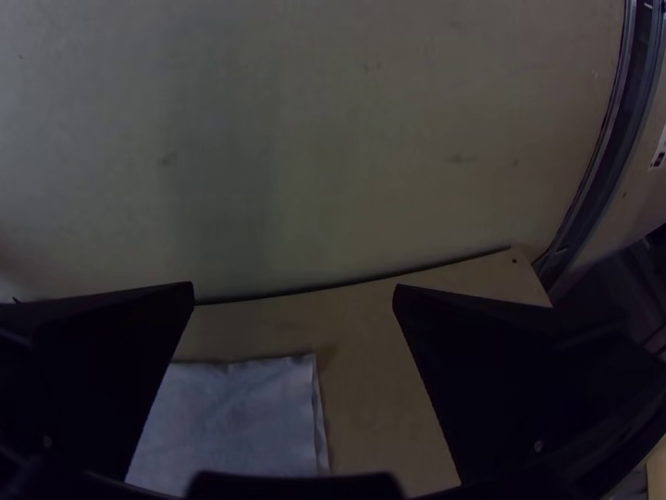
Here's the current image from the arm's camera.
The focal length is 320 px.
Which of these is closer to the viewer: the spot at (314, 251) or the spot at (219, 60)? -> The spot at (219, 60)
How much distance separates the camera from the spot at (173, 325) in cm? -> 8.8 cm
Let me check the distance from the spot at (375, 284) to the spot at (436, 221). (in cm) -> 9.9 cm
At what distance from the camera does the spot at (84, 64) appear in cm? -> 14.7 cm
